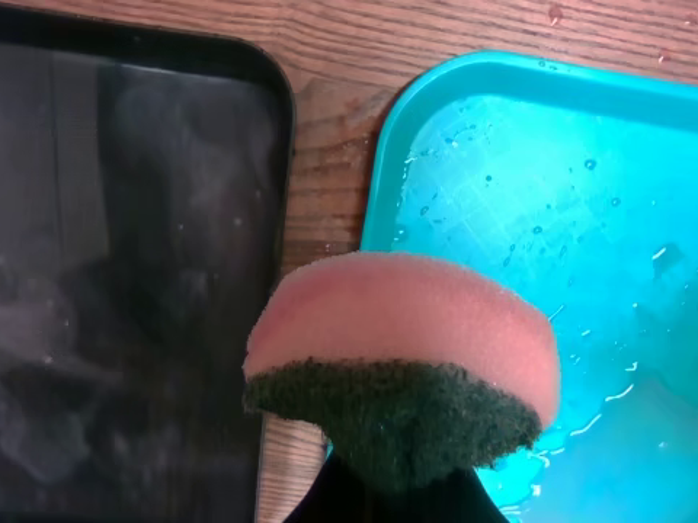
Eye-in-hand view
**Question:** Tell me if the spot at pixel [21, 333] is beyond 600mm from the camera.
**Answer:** no

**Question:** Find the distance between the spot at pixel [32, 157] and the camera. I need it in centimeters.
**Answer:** 22.7cm

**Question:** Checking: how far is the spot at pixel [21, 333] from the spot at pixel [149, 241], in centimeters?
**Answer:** 8.0cm

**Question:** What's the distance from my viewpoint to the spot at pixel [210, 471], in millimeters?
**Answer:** 251mm

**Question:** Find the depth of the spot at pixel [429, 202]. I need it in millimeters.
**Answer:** 216mm

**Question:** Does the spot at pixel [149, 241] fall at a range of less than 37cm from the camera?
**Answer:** yes

